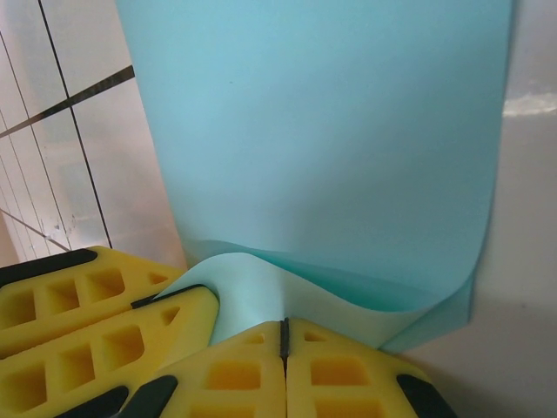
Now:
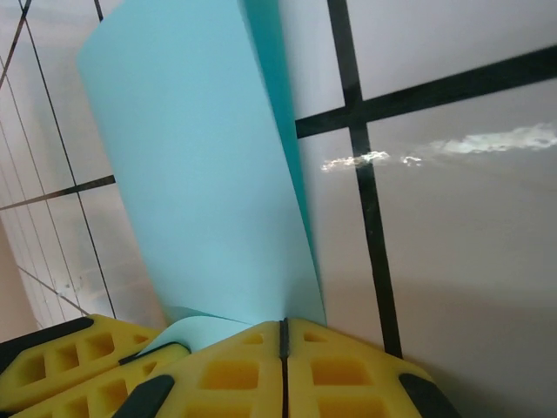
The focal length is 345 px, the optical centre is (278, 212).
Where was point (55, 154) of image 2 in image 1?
[41, 60]
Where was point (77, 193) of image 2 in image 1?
[71, 108]
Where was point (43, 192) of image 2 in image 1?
[26, 115]
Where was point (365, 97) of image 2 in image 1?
out of view
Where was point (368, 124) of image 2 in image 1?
out of view
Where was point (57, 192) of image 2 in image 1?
[45, 112]
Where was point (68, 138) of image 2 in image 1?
[58, 31]
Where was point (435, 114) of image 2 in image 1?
out of view
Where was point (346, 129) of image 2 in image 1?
out of view
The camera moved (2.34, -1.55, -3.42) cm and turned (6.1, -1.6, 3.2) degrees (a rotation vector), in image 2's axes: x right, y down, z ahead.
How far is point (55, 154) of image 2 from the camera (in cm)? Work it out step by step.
Same point in image 1: (41, 60)
Lens distortion: small
Corrected for the turn = (41, 60) rotated by (-6.1, 1.6, -3.2) degrees = (57, 117)
Shift in y = 117 − 154 = -37 px
Pixels from centre = 117 − 212 = -95 px
Depth = (focal length × move down − pixels from centre × move ahead) / shift = (345 × (-1.55) − (-95) × (-3.42)) / (-37) = (-534.75 − 324.9) / (-37) = -859.65 / (-37) = 23.2 cm
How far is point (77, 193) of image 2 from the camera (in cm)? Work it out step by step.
Same point in image 1: (71, 108)
Lens distortion: small
Corrected for the turn = (71, 108) rotated by (-6.1, 1.6, -3.2) degrees = (84, 159)
Shift in y = 159 − 193 = -34 px
Pixels from centre = 159 − 212 = -53 px
Depth = (focal length × move down − pixels from centre × move ahead) / shift = (345 × (-1.55) − (-53) × (-3.42)) / (-34) = (-534.75 − 181.26) / (-34) = -716.01 / (-34) = 21.1 cm
